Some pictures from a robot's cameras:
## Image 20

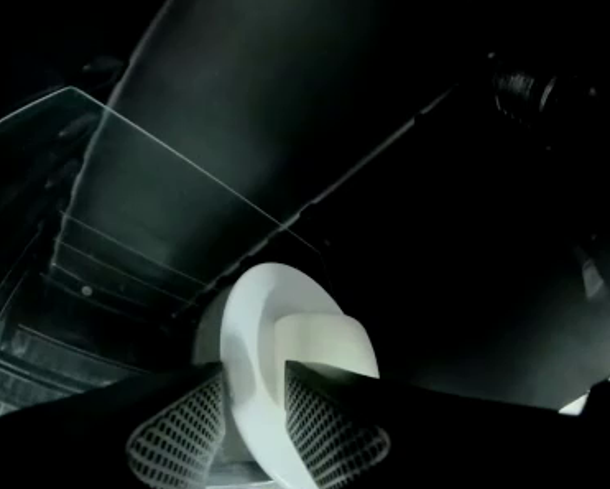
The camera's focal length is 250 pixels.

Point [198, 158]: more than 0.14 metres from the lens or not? Yes.
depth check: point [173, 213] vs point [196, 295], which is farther Point [196, 295].
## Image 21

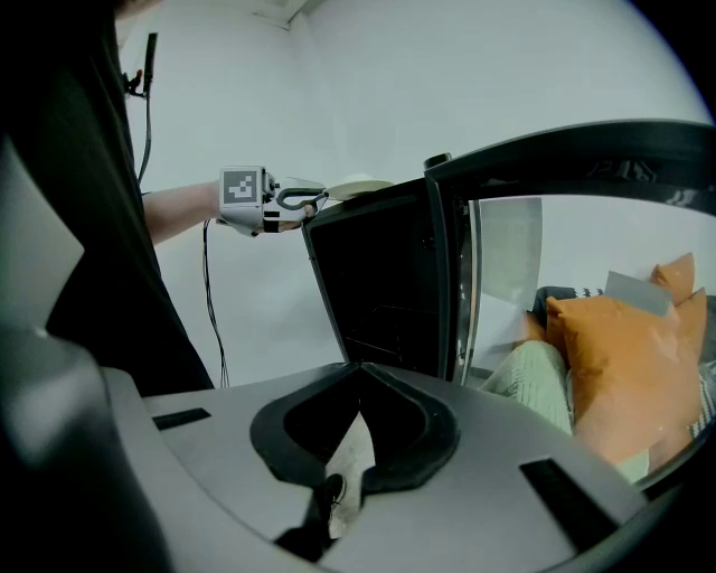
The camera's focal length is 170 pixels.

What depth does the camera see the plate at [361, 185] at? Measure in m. 0.283 metres.
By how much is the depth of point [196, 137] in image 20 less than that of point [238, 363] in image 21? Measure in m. 0.342 metres.
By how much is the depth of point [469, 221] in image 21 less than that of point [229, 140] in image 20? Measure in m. 0.101 metres.
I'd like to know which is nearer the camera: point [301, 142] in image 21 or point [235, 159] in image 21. Point [235, 159] in image 21.
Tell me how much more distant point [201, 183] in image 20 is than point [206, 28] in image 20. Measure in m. 0.105 metres.
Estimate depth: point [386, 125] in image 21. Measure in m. 0.584 metres.
